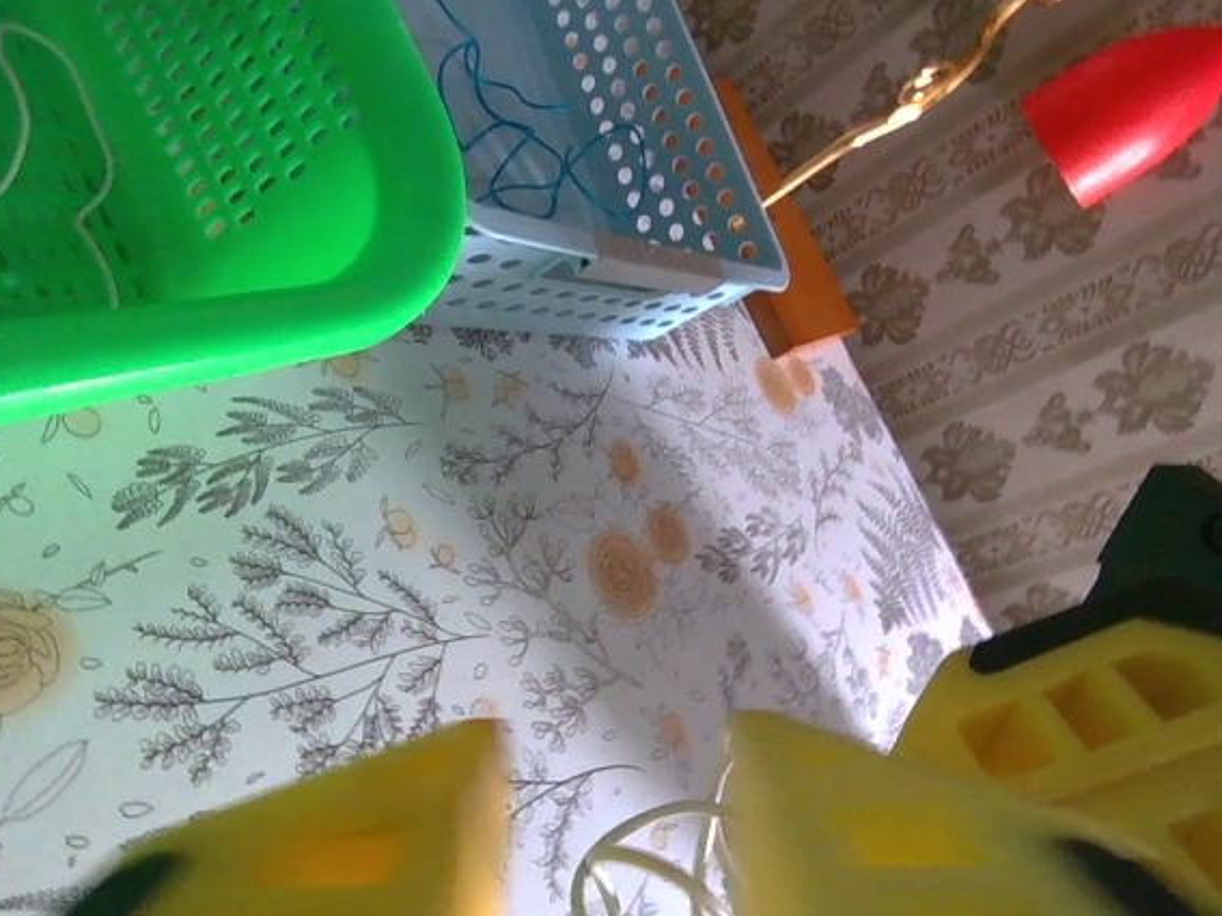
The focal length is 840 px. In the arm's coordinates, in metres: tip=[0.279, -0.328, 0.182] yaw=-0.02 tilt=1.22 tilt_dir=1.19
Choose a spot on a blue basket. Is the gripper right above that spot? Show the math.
Blue basket: at (563, 276)
Going straight down, the gripper lands at: (122, 908)
Gap right in the image ~ 0.071 m
Gap up in the image ~ 0.208 m
Image right, in the arm's axes = (cos(yaw), sin(yaw)) = (cos(-0.02), sin(-0.02)) = (1.000, -0.020)
Image up, in the arm's axes = (-sin(yaw), cos(yaw)) = (0.020, 1.000)
Move = gap right * image right + gap up * image up = 0.071 * (1.000, -0.020) + 0.208 * (0.020, 1.000) = (0.075, 0.207) m
New position = tip + move = (0.279, -0.328) + (0.075, 0.207) = (0.354, -0.121) m
Distance to move = sqrt(0.075**2 + 0.207**2) = 0.220 m
Lined up (within 0.02 m)? 0.220 >= 0.02, so no
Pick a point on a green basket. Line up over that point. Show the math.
Green basket: at (281, 216)
Going straight down, the gripper lands at: (122, 908)
Gap right in the image ~ -0.027 m (measured parallel to the ground, though from here the point appears right of the landing spot)
Gap up in the image ~ 0.169 m
Image right, in the arm's axes = (cos(yaw), sin(yaw)) = (cos(-0.02), sin(-0.02)) = (1.000, -0.020)
Image up, in the arm's axes = (-sin(yaw), cos(yaw)) = (0.020, 1.000)
Move = gap right * image right + gap up * image up = -0.027 * (1.000, -0.020) + 0.169 * (0.020, 1.000) = (-0.024, 0.170) m
New position = tip + move = (0.279, -0.328) + (-0.024, 0.170) = (0.255, -0.158) m
Distance to move = sqrt((-0.024)**2 + 0.170**2) = 0.172 m
Lined up to begin with (within 0.02 m)? 0.172 >= 0.02, so no
